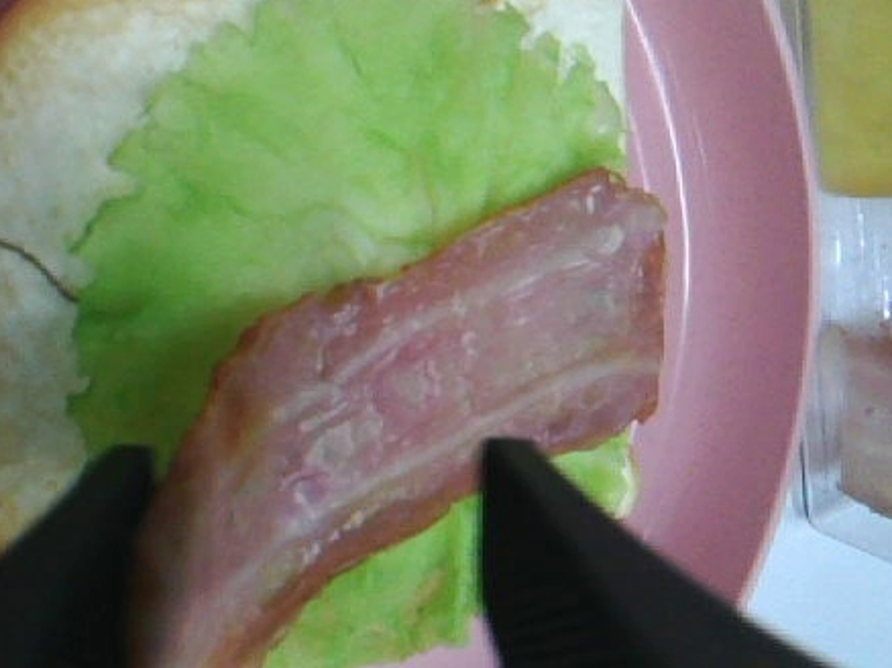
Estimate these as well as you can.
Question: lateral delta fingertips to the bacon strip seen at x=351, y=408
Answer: Right: 0.6cm

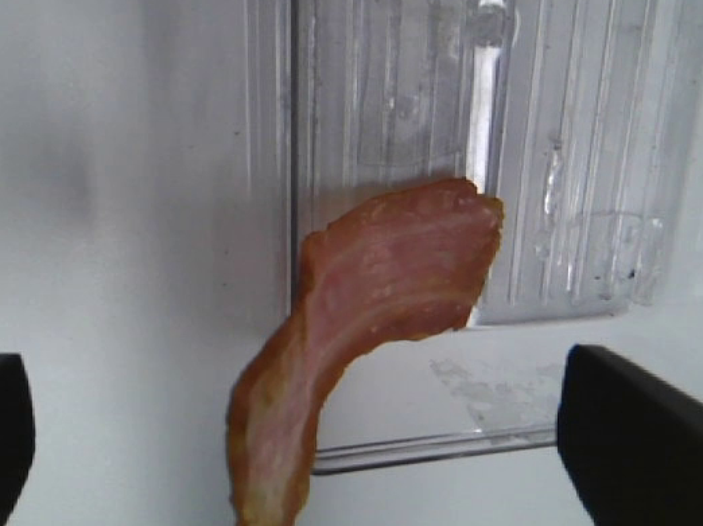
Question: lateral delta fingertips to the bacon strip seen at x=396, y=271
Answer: Right: 3.0cm

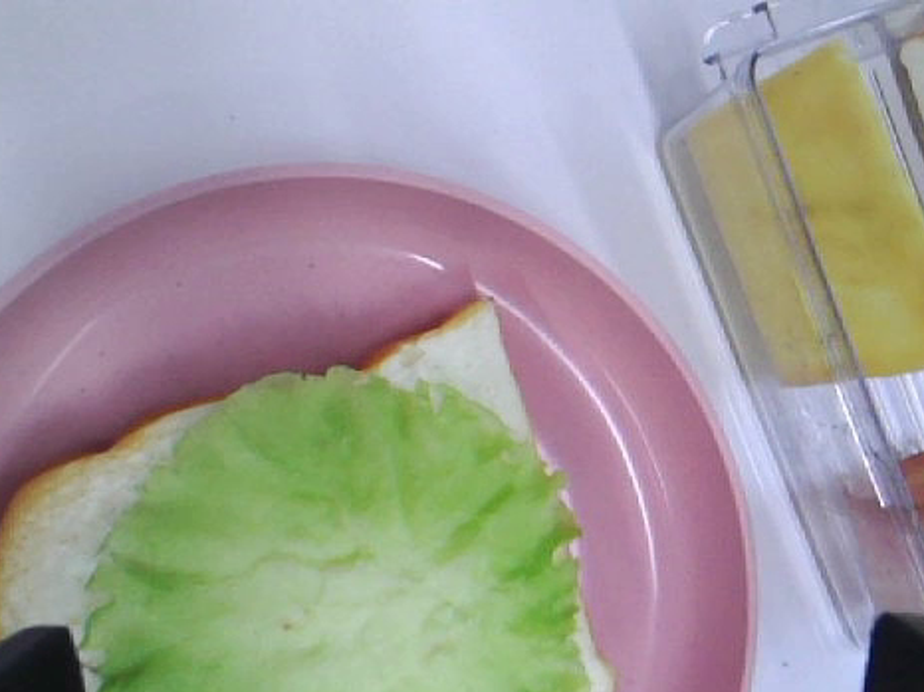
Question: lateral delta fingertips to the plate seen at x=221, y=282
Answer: Left: 5.8cm

